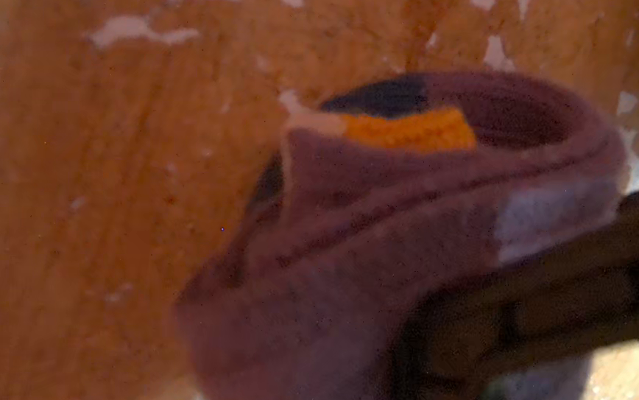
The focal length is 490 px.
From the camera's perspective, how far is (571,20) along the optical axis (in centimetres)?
8.5

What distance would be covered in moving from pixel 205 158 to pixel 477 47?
1.90 inches

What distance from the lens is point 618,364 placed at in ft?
0.424

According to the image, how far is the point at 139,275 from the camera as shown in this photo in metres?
0.088

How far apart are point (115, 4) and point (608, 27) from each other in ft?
0.278

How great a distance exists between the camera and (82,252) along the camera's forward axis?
85 mm

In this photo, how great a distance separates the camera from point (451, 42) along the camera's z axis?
0.272 ft

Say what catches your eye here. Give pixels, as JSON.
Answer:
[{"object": "purple sock", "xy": [361, 209]}]

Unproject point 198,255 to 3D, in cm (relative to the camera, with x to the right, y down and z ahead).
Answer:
(-1.8, 0.8, 8.9)

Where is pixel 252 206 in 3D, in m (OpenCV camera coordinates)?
(-0.009, 0.001, 0.087)

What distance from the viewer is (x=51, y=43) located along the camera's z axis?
0.074 meters

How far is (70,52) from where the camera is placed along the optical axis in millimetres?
75

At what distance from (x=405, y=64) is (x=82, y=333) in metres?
0.063

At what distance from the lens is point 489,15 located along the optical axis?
82 millimetres
